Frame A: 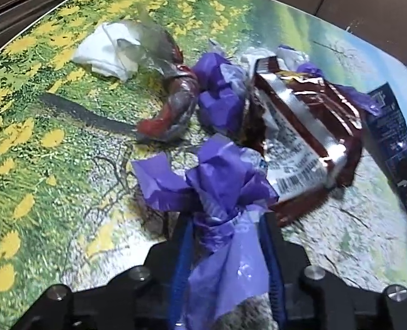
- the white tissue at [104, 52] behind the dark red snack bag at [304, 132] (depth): 3 centimeters
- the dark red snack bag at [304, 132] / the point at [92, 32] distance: 22 centimeters
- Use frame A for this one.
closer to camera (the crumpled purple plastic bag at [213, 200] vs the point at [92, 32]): The crumpled purple plastic bag at [213, 200]
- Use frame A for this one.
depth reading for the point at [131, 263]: 13 centimeters
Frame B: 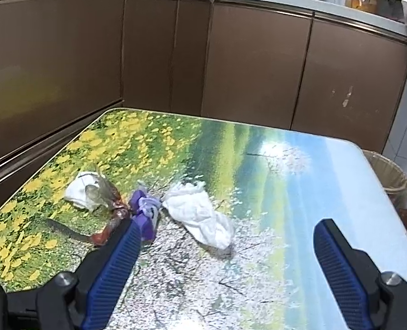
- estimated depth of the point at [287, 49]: 107 centimeters
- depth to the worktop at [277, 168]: 47 centimeters
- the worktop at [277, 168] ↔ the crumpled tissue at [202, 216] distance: 20 centimeters
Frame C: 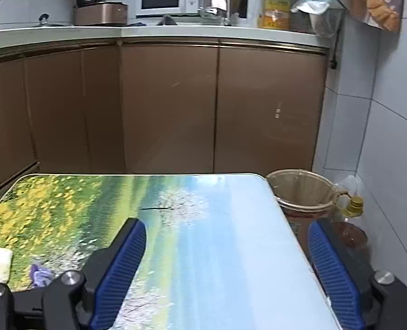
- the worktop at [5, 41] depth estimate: 51 centimeters
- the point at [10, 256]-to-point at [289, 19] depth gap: 103 centimeters
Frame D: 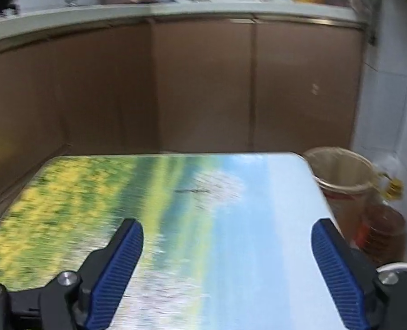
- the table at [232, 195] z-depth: 48 centimeters
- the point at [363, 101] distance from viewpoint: 95 centimeters
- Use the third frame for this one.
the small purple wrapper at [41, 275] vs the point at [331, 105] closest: The small purple wrapper at [41, 275]
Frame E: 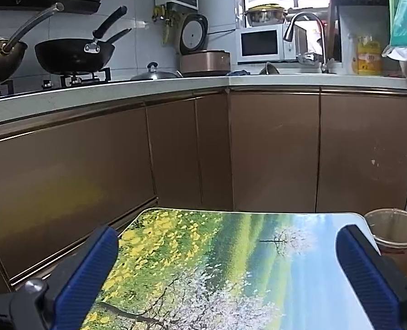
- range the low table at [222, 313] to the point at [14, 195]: 48 centimeters
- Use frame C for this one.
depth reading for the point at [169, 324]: 29 centimeters
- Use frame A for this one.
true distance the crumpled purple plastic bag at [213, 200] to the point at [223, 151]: 2 centimeters
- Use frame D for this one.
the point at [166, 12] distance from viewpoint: 105 centimeters
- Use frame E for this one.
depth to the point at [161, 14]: 158 centimeters
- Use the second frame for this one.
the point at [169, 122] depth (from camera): 59 centimeters
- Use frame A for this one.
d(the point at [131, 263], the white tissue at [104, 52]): 16 centimeters
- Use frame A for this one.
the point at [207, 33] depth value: 28 centimeters
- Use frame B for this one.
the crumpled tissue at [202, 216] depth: 33 centimeters
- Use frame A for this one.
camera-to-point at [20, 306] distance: 10 centimeters
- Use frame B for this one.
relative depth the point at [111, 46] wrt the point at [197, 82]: -57 centimeters
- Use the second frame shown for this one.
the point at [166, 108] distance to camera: 106 centimeters
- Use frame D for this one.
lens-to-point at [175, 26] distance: 109 centimeters
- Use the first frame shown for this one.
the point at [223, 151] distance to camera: 11 centimeters
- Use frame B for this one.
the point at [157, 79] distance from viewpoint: 93 centimeters
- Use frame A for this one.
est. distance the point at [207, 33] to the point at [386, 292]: 29 centimeters
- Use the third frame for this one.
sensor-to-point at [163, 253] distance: 40 centimeters
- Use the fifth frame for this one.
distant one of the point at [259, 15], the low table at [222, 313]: The point at [259, 15]
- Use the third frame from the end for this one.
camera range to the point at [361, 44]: 80 centimeters
